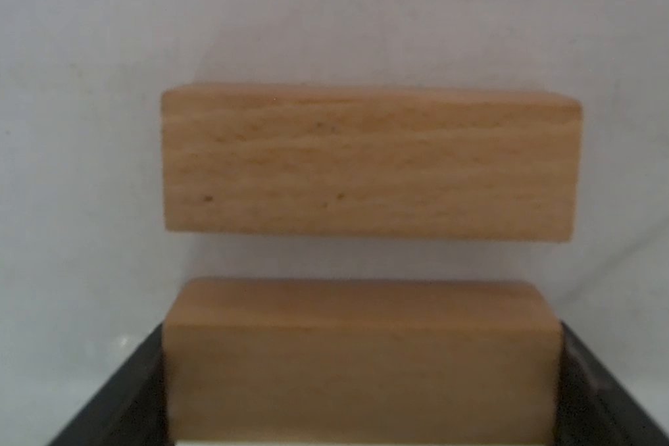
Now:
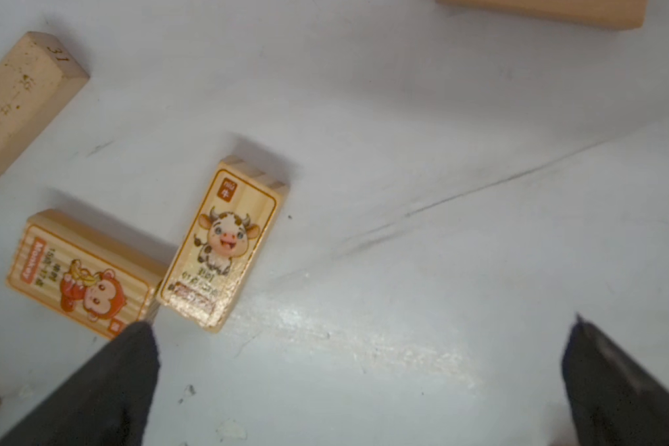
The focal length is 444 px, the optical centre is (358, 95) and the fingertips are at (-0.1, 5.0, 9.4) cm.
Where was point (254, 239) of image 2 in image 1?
out of view
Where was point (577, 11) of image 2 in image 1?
[431, 440]
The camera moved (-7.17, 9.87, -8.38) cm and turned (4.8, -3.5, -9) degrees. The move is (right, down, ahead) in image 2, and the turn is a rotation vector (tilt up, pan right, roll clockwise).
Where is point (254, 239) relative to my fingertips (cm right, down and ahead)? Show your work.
Match in image 1: out of view, so can't triangulate
Depth by eye ≈ 17.4 cm
Right of the camera ≈ -4.1 cm
Down from the camera ≈ 5.3 cm
From the fingertips = (right, down, depth) − fingertips = (-4.1, 5.3, 17.4) − (-0.1, 5.0, 9.4) = (-4.0, 0.3, 8.0) cm
Would closing now pinch that exact spot? no
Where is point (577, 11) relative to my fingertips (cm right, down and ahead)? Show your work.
Match in image 1: (431, 440)
Lens distortion: small
With the camera's turn undone = (431, 440) rotated by (-4.8, 3.5, 9) degrees = (403, 518)
Disparity in y = 518 − 11 = 507 px
Pixels from centre = 518 − 95 = 423 px
Depth = (focal length × move down − pixels from centre × move ahead) ÷ disparity = (444 × 9.87 − 423 × (-8.38)) ÷ 507 = (4382.28 − (-3544.74)) ÷ 507 = 7927.02 ÷ 507 = 15.6 cm
Right of the camera ≈ 7.7 cm
Down from the camera ≈ -2.8 cm
From the fingertips = (right, down, depth) − fingertips = (7.7, -2.8, 15.6) − (-0.1, 5.0, 9.4) = (7.8, -7.8, 6.2) cm
Would closing now pinch that exact spot? no
